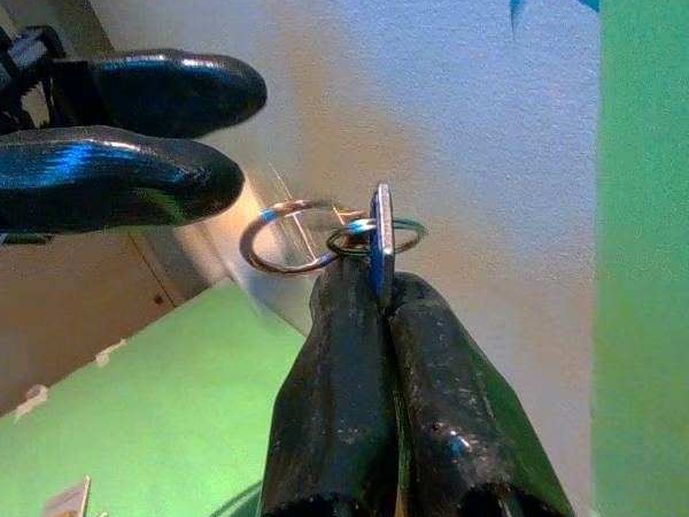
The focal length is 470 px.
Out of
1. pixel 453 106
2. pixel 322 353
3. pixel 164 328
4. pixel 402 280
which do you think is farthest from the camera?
pixel 164 328

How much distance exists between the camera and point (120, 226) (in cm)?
10.8

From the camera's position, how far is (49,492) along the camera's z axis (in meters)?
0.534

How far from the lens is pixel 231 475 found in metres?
0.462

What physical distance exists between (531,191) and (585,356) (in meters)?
0.078

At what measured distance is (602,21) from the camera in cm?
13.4

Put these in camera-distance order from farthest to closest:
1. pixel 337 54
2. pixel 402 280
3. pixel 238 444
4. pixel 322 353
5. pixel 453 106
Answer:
pixel 238 444 > pixel 337 54 > pixel 453 106 > pixel 402 280 > pixel 322 353

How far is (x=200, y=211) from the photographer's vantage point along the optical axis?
0.104 meters

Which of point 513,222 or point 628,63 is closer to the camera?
point 628,63

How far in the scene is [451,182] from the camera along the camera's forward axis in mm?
233

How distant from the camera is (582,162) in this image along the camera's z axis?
0.165 meters

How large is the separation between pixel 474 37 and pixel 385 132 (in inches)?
3.34

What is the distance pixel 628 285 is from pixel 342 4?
189 millimetres

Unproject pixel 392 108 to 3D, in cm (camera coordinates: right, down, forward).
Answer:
(2.5, -7.9, 24.5)

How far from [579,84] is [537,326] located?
118mm

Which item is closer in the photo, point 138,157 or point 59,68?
point 138,157

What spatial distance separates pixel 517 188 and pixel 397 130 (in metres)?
0.078

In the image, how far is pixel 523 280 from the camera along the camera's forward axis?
0.222 meters

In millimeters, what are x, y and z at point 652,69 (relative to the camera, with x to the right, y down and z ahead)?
(84, -52, 128)

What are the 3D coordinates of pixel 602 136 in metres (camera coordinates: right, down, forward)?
(0.084, -0.040, 0.152)

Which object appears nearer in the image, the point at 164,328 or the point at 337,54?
the point at 337,54

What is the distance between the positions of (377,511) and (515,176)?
0.170 m

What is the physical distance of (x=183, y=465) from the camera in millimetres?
495
